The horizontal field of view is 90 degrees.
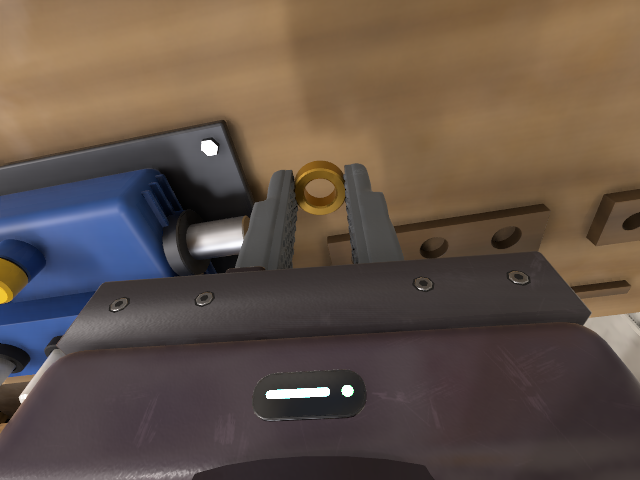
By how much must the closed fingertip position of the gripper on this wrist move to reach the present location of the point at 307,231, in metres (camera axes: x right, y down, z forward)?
(-0.010, 0.022, 0.084)

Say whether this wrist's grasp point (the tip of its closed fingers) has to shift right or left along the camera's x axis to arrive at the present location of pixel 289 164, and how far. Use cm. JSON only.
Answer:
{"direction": "left", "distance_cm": 2.0}

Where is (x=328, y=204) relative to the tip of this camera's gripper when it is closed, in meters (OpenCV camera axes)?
(0.004, 0.010, -0.003)

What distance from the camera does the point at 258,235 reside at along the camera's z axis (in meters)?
0.113

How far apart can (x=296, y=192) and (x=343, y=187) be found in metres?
0.023

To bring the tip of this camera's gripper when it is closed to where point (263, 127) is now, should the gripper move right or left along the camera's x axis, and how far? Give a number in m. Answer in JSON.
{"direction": "left", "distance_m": 0.035}

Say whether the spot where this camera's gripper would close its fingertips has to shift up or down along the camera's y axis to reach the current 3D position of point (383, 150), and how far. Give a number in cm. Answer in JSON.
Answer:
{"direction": "up", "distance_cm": 3.0}

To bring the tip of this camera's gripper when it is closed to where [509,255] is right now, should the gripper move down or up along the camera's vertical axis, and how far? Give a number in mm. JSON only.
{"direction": "down", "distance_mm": 32}

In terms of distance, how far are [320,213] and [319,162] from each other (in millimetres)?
25

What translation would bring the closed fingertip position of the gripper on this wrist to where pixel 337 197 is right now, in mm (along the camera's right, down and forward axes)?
(9, 7, -6)

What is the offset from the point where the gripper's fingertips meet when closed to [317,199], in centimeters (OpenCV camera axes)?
(-0.1, 0.7, 0.3)

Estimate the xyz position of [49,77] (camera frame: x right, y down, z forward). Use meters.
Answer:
(-0.152, -0.091, 0.178)

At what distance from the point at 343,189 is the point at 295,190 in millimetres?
23

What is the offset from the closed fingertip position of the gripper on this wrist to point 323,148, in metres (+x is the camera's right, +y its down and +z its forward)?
(0.002, -0.031, 0.043)

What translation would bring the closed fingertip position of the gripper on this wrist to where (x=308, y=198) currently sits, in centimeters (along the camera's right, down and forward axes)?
(-0.6, 0.7, -0.2)

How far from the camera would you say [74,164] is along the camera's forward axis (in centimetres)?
20.2

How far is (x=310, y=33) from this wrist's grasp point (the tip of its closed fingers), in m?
0.080

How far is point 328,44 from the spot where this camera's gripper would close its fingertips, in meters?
0.077

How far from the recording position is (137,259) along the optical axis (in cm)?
18.8

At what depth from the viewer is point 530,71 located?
0.178m
